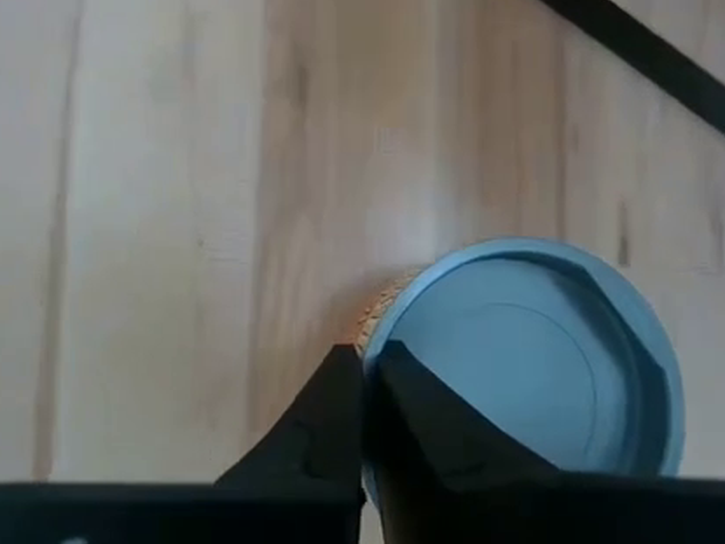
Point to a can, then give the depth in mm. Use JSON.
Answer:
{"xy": [524, 368], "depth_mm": 120}

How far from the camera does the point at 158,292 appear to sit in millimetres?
130

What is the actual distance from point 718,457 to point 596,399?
0.172 ft

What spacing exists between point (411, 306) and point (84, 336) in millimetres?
76

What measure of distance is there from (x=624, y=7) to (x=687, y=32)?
1.8 cm

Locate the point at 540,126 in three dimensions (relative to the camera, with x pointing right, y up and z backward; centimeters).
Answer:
(4.4, 3.7, -14.9)

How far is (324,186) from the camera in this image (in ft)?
0.454

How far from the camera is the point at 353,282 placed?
138 millimetres

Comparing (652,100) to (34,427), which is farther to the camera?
(652,100)

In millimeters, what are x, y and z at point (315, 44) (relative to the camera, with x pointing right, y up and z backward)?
(-12, 56, -140)

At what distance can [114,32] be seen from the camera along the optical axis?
13.2 centimetres

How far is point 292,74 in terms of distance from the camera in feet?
0.455

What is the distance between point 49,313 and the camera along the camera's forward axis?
0.126 m

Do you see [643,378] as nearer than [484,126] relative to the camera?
Yes

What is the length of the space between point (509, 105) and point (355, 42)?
0.137ft

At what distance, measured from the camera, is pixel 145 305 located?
0.426 ft

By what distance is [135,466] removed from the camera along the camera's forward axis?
127 mm
